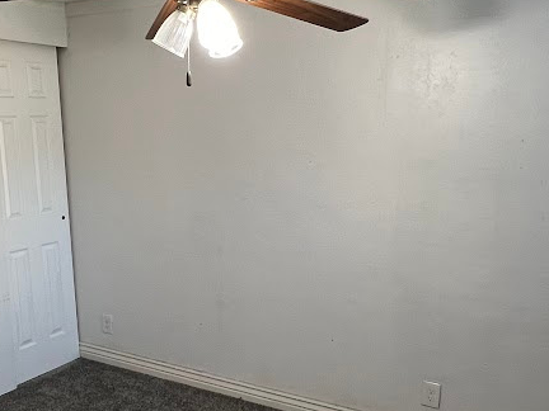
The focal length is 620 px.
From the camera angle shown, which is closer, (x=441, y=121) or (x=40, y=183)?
(x=441, y=121)

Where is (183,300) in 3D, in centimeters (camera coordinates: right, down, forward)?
(-53, 55, 350)

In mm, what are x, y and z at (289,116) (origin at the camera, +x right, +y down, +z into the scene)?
(55, -430, 3078)

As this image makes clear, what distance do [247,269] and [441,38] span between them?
56.8 inches

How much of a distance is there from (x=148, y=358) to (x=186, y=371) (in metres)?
0.28

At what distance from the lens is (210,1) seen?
1.74 meters

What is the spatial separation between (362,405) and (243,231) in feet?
3.48

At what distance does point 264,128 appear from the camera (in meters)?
3.14

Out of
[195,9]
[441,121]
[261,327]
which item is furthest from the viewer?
[261,327]

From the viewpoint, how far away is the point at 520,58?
2.66 meters

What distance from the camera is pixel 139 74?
3433mm

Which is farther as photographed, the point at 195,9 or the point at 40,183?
the point at 40,183

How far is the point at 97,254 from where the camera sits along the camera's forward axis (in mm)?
3745

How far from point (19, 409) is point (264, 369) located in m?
1.35

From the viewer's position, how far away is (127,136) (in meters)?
3.52

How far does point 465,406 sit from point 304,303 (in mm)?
872

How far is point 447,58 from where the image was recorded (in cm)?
277

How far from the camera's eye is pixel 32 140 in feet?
11.5

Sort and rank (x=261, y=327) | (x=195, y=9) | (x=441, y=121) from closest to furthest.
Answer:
(x=195, y=9) < (x=441, y=121) < (x=261, y=327)

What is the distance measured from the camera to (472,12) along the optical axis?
2714 millimetres

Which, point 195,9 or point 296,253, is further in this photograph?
point 296,253

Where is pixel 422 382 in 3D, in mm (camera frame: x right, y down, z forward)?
(678, 837, 2978)

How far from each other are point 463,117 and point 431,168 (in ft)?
0.81
